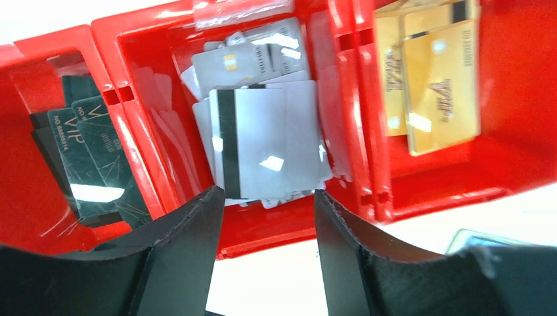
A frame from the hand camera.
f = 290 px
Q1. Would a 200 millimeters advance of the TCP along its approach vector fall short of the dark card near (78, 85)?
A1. No

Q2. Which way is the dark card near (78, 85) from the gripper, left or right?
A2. Left

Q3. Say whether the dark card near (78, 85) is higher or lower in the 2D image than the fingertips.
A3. Higher

